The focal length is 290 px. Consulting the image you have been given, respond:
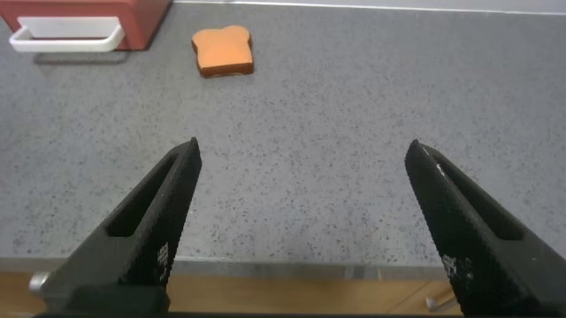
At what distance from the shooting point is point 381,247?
10.53 inches

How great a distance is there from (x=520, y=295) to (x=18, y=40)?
23.85 inches

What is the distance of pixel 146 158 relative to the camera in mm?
331

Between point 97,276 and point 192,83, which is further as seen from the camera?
point 192,83

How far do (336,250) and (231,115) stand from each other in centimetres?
21.9

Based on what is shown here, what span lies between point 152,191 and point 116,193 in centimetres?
24.7

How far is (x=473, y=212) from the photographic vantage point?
83 mm

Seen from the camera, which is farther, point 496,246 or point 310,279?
point 310,279

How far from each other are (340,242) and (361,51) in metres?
0.360

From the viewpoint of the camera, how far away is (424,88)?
42.9 centimetres

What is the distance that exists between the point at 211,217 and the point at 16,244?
0.179m

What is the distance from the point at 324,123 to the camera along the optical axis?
375 mm

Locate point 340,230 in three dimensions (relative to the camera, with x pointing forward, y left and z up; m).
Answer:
(0.278, -0.057, -0.066)

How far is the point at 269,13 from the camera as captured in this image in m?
0.584

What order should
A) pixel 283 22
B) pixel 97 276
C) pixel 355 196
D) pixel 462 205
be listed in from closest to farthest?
pixel 97 276
pixel 462 205
pixel 355 196
pixel 283 22

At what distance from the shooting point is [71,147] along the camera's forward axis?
1.114ft

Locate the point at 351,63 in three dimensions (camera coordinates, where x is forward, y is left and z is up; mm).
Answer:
(470, -116, 163)

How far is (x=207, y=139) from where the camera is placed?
353 mm

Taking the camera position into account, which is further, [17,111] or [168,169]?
[17,111]

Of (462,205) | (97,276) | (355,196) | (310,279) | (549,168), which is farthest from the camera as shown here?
(549,168)

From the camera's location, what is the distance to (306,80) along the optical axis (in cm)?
43.6

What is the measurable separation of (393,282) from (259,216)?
14.2 cm

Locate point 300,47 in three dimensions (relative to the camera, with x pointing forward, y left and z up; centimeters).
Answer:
(50.0, -3.4, 20.1)
